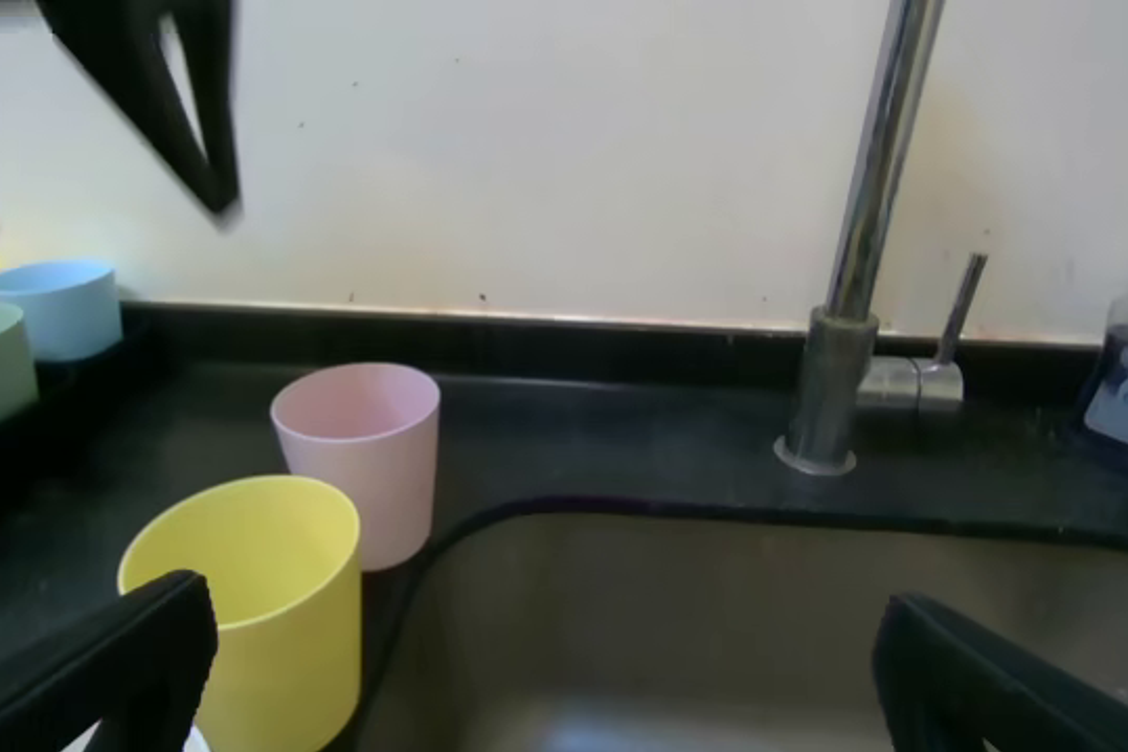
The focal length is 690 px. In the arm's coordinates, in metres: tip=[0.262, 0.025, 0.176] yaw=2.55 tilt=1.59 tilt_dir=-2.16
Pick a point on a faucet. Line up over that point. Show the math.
Faucet: pixel (869, 252)
Spot straight below the gripper: below the image
Offset right in the image ~ 0.160 m
Offset up in the image ~ 0.278 m
Image right, in the arm's axes = (cos(yaw), sin(yaw)) = (cos(2.55), sin(2.55)) = (-0.830, 0.558)
Image up, in the arm's axes = (-sin(yaw), cos(yaw)) = (-0.558, -0.830)
Move = offset right * image right + offset up * image up = 0.160 * (-0.830, 0.558) + 0.278 * (-0.558, -0.830) = (-0.288, -0.141) m
Target = tip + move = (0.262, 0.025) + (-0.288, -0.141) = (-0.026, -0.116) m
Distance to move = sqrt((-0.288)**2 + (-0.141)**2) = 0.321 m
Lined up to begin with (within 0.02 m)? 0.321 >= 0.02, so no
